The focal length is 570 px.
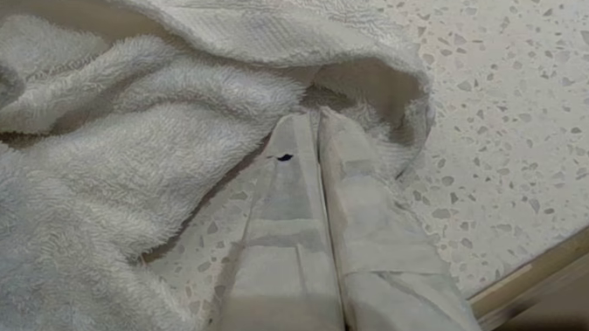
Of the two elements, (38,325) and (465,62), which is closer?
(38,325)

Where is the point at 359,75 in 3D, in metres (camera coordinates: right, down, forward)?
(0.021, -0.029, 0.186)

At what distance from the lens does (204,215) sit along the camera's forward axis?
0.193 meters

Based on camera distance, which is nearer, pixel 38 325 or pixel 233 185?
pixel 38 325

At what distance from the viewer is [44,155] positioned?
17.5cm

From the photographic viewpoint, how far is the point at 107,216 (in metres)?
0.172

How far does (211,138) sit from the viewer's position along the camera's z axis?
183mm

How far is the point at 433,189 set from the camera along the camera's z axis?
0.667 ft

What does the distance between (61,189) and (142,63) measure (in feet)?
0.152

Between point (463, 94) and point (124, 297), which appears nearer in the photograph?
point (124, 297)

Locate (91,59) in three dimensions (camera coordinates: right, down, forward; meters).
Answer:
(-0.066, -0.034, 0.182)

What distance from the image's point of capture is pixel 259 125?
0.187 meters

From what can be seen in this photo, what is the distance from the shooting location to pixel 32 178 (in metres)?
0.162

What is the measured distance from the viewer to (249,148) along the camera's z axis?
0.618 ft

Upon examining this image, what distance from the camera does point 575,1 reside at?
9.13 inches

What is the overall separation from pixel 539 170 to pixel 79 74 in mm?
160

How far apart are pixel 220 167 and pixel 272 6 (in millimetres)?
54

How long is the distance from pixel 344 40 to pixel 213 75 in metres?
0.043

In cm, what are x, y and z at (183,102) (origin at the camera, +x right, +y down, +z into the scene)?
(-3.7, -2.0, 18.4)

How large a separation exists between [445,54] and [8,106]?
0.156m
